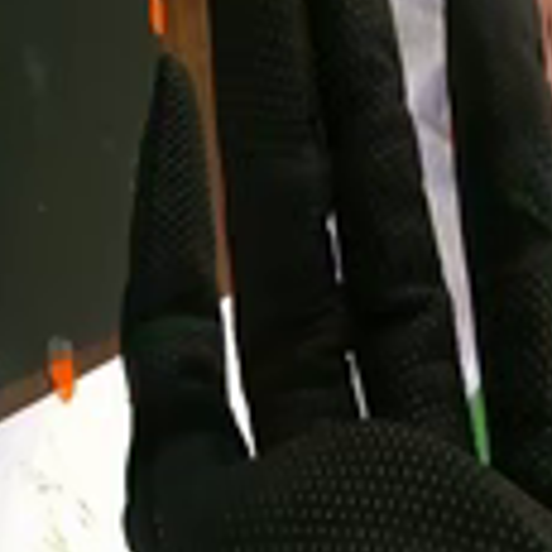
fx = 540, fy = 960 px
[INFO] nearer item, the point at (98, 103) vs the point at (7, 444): The point at (7, 444).
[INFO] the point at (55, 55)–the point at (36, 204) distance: 1.9 inches.
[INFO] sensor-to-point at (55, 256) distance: 11.1 inches.
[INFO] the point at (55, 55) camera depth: 11.6 inches.
